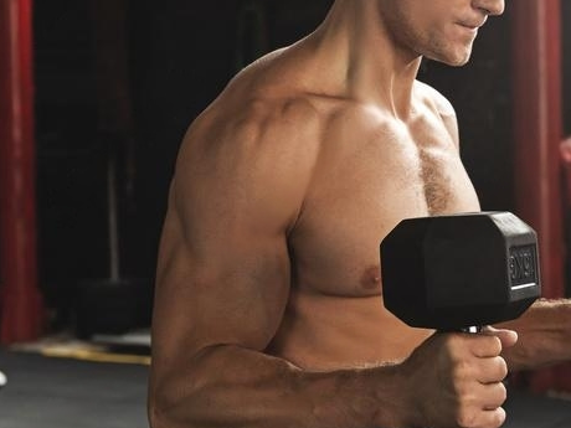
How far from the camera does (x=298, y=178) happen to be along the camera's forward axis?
1622 millimetres

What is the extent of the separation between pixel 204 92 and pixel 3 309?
4.14ft

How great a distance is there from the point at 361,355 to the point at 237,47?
520 centimetres

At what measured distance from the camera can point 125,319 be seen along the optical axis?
22.4ft

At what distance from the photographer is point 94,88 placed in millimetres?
7288

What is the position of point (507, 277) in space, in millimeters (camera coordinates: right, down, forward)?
(191, 55, 1375)

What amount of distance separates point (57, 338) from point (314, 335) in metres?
5.40

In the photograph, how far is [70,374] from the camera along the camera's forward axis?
6.25m

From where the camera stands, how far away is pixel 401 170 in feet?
5.67

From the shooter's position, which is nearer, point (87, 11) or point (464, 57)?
point (464, 57)

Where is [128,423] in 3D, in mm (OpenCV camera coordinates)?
(-517, 693, 5356)

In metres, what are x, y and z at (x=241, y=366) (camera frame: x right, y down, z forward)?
(-0.04, 0.15, 1.54)

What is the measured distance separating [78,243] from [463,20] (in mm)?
5896

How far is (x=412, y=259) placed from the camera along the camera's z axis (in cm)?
138

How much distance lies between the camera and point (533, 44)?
5.43 meters

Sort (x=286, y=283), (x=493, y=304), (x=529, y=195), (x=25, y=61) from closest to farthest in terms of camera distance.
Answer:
(x=493, y=304)
(x=286, y=283)
(x=529, y=195)
(x=25, y=61)

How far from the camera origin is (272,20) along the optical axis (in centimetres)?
676

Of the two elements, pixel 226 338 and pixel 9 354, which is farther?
pixel 9 354

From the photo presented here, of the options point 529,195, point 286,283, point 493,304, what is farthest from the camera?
point 529,195

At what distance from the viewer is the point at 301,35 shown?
6.61m

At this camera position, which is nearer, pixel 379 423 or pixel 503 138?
pixel 379 423

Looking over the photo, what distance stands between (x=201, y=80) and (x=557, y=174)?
203 centimetres

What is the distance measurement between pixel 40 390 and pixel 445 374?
15.5ft
